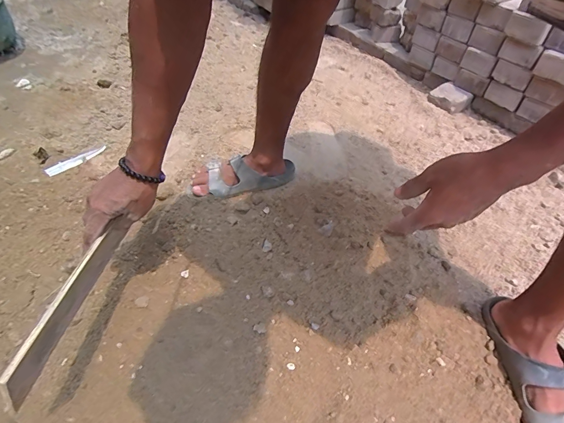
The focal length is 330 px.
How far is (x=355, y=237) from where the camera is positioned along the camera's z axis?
696 mm

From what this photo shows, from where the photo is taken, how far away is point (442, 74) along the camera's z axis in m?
1.132

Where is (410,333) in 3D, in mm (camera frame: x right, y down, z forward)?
(219, 207, 560)

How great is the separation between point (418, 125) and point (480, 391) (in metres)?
0.740

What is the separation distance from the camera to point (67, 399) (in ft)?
1.513

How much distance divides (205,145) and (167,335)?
0.520 m

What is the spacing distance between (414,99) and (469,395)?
907mm

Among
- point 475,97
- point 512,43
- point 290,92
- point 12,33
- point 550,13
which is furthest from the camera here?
point 12,33

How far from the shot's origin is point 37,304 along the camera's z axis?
1.798ft

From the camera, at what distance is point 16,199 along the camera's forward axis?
2.219 feet

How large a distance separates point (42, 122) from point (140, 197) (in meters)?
0.715

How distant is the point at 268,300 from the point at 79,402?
1.003ft

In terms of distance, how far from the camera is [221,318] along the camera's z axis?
1.847ft

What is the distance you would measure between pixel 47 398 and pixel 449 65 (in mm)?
1312

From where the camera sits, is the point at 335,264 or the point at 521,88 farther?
the point at 521,88

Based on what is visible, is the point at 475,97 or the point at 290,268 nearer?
the point at 290,268

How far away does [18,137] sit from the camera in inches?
33.50

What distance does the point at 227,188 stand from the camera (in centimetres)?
75.5

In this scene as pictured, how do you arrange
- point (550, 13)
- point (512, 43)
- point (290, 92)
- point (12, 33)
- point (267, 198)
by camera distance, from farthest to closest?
point (12, 33) > point (512, 43) > point (267, 198) > point (290, 92) > point (550, 13)

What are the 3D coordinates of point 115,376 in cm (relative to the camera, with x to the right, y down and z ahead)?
(-24.5, 24.3, 48.6)

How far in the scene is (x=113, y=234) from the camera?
1.506 ft

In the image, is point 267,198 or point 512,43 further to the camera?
point 512,43

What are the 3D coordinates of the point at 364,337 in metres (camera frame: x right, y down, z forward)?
(0.138, 0.211, 0.554)
